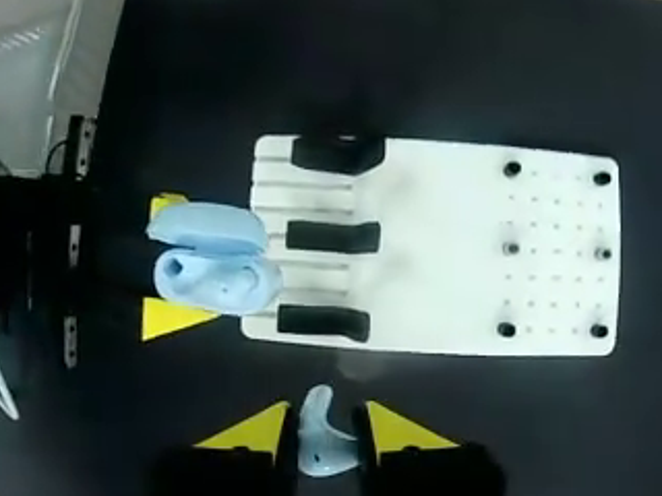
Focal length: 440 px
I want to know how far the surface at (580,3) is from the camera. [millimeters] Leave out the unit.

317

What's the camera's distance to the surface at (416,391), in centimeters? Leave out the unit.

31.4

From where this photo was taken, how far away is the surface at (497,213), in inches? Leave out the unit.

12.2

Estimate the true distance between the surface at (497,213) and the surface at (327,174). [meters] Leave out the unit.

0.131

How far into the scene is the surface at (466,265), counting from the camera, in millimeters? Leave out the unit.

310

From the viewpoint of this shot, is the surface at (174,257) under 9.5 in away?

yep

